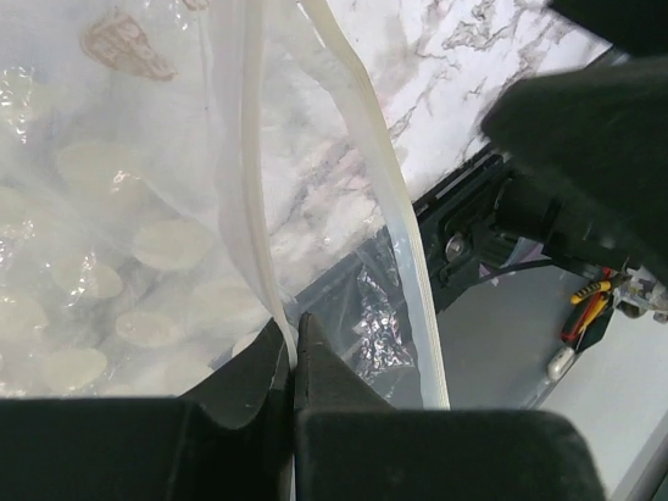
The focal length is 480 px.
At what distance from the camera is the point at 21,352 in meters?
0.246

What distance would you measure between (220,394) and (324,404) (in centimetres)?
1.8

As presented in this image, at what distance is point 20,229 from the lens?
0.231 metres

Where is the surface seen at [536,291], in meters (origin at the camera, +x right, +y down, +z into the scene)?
(0.289, 0.059, 0.687)

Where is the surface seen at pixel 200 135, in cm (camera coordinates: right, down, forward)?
(-7.8, -6.7, 27.6)

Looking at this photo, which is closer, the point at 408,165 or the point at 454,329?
the point at 408,165

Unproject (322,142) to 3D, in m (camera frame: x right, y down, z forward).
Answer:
(-0.008, -0.075, 0.333)

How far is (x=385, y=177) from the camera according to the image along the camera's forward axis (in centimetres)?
38.8

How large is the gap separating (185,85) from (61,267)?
119 mm

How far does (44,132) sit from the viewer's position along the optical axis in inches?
8.80

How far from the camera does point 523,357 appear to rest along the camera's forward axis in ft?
2.454

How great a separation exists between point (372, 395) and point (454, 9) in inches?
14.59

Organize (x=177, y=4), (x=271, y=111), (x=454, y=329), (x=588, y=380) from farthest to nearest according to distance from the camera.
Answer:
(x=588, y=380)
(x=454, y=329)
(x=271, y=111)
(x=177, y=4)

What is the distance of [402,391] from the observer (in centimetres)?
50.0

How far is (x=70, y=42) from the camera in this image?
217 millimetres

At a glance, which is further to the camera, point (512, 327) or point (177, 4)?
point (512, 327)

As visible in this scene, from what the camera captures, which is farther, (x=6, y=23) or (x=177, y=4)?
(x=177, y=4)

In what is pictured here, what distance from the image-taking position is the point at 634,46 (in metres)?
0.145

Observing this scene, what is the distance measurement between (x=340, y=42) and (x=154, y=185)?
0.501ft

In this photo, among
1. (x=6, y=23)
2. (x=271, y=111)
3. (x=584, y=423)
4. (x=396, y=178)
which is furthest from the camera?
(x=584, y=423)

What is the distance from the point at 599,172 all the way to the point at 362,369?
0.381m

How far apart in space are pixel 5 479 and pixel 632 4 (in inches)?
6.88

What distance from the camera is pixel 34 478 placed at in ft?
0.095
